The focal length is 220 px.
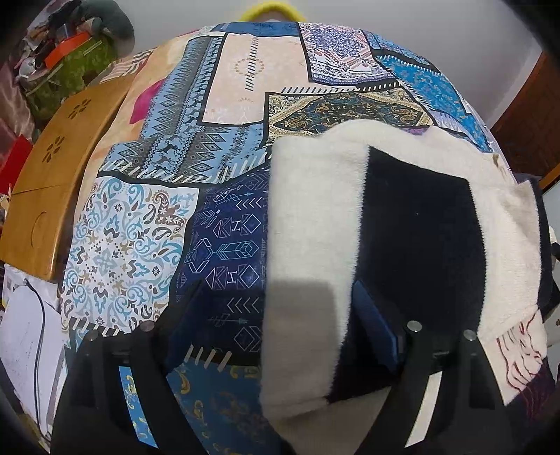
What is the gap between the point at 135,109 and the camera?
0.25 meters

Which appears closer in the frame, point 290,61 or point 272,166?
point 272,166

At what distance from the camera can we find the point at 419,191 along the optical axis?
0.399 feet

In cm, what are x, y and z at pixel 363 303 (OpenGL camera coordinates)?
(3.9, -3.7, -9.2)

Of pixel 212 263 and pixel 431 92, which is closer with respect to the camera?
pixel 212 263

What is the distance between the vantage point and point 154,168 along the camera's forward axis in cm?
18.6

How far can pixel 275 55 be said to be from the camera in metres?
0.32

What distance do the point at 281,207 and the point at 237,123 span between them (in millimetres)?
214

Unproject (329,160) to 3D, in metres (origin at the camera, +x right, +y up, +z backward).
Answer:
(0.030, 0.040, -0.125)

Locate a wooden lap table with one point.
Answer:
[53, 175]

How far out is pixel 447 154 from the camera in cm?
15.3

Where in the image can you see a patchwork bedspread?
(147, 224)

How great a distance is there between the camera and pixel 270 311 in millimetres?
95

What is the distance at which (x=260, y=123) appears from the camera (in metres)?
0.27

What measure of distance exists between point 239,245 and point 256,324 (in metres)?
0.05

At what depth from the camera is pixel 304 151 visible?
128mm

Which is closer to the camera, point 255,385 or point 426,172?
point 255,385

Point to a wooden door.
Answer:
(532,119)

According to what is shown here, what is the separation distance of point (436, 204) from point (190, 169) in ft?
0.71

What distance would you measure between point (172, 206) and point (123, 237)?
5.4 centimetres
